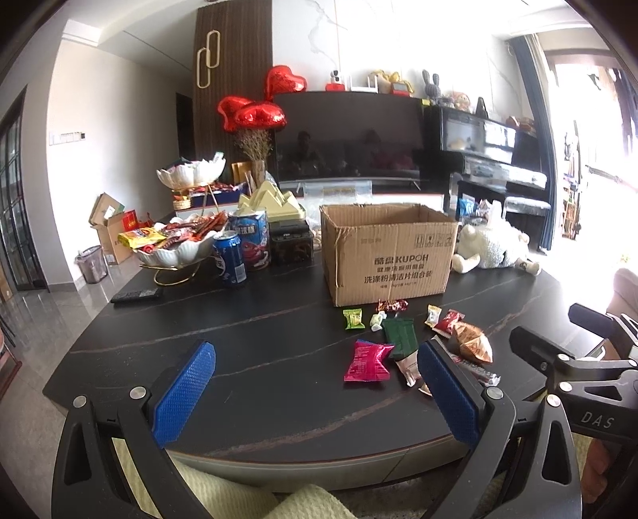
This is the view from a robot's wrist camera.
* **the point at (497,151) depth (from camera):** 156 centimeters
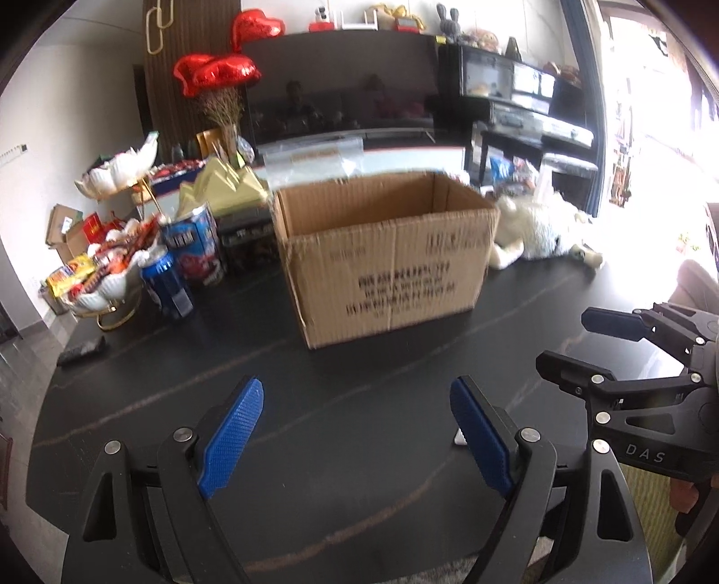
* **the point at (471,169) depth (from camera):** 149 centimeters
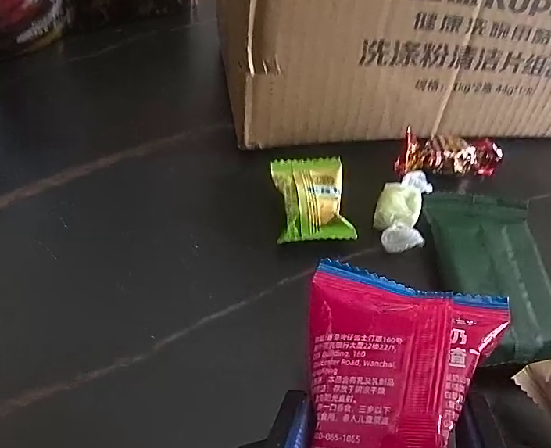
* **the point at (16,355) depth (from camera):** 16 centimeters
